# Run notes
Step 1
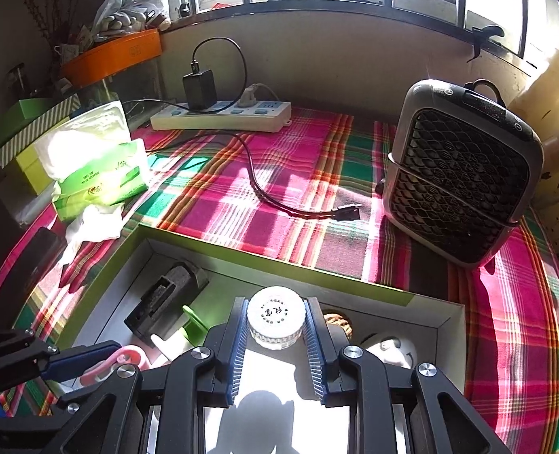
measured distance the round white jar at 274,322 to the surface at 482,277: 196 millimeters.
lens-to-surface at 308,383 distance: 125 millimeters.
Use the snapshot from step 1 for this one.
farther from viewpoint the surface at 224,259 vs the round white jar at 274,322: The surface at 224,259.
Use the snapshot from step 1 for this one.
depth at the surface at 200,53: 448 millimeters.
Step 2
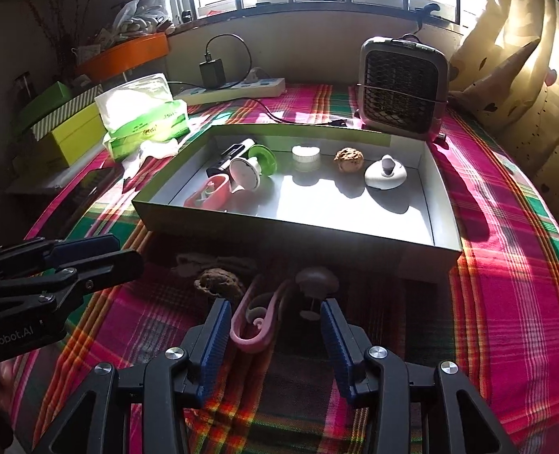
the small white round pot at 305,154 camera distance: 229 millimeters.
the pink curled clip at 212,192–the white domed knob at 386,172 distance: 152 millimeters.
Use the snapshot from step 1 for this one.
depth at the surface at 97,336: 138 millimeters.
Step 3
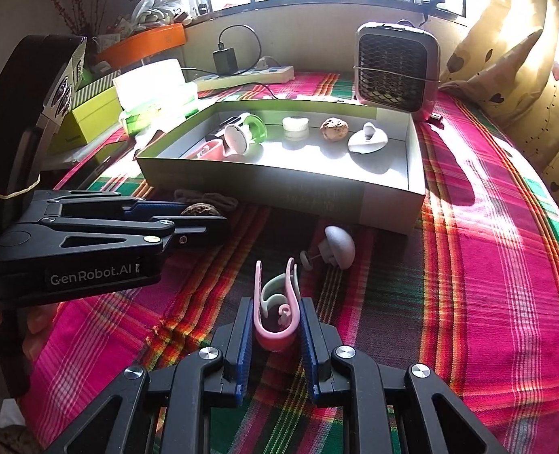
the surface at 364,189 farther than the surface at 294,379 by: 43 millimeters.
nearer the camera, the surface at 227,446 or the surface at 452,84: The surface at 227,446.
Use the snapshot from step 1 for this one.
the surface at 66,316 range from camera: 153 millimeters.
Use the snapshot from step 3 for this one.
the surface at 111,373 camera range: 104 millimeters.
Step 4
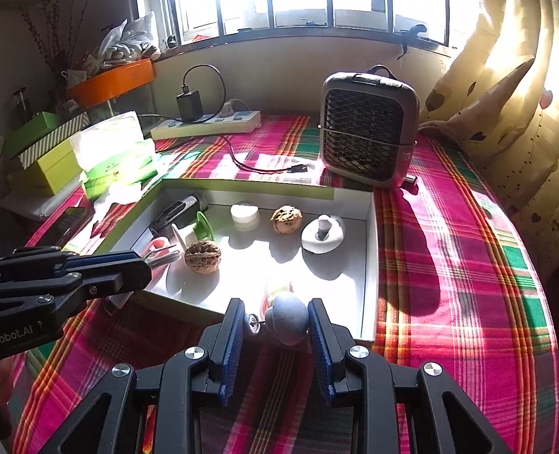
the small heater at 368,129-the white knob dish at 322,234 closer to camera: The white knob dish.
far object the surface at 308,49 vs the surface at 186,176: The surface at 308,49.
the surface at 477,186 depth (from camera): 298 millimeters.
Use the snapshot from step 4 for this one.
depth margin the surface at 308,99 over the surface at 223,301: 365 millimeters.
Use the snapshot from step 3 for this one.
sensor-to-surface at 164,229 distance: 108 millimeters.
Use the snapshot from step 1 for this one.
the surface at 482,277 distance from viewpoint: 166 millimeters.
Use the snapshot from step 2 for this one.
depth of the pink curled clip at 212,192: 208 millimeters.
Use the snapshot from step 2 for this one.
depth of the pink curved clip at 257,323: 124 millimeters.
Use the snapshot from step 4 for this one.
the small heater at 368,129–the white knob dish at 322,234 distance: 136 millimeters.
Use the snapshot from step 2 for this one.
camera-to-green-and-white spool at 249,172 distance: 209 millimeters.
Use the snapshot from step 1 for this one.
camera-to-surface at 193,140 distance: 348 millimeters.
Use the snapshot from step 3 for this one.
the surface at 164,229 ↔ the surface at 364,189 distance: 114 millimeters.
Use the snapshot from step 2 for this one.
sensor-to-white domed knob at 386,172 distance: 201 millimeters.
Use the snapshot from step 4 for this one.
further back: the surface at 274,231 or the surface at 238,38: The surface at 238,38.
